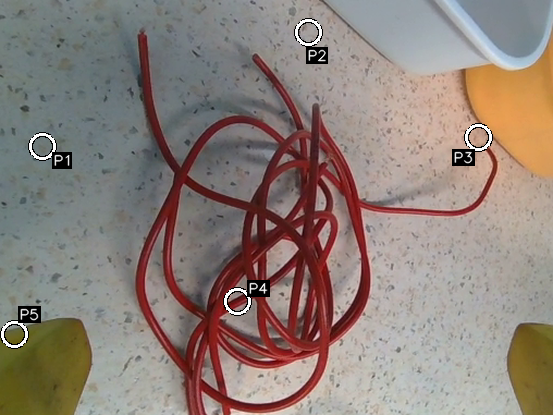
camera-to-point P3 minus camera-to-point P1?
roughly 14.7 centimetres
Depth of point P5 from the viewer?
roughly 8.5 centimetres
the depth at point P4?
roughly 17.9 centimetres
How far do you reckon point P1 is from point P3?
roughly 26.7 centimetres
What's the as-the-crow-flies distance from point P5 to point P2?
roughly 17.9 centimetres
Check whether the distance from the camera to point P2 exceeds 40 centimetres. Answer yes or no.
no
